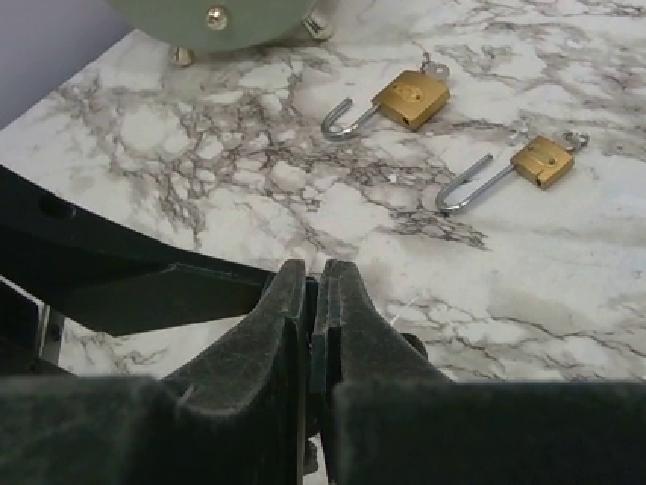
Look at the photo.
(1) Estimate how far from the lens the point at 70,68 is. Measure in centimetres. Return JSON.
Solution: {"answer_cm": 71.7}
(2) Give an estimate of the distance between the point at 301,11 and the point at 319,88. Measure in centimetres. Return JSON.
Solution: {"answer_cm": 7.5}
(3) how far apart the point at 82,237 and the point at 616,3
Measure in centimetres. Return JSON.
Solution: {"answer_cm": 45.5}
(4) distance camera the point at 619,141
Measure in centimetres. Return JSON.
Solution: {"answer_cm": 36.5}
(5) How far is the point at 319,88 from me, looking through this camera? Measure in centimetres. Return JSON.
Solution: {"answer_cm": 50.8}
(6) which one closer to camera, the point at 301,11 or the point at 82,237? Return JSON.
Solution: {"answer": "point at 82,237"}
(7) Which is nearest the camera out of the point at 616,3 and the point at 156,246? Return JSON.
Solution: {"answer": "point at 156,246"}
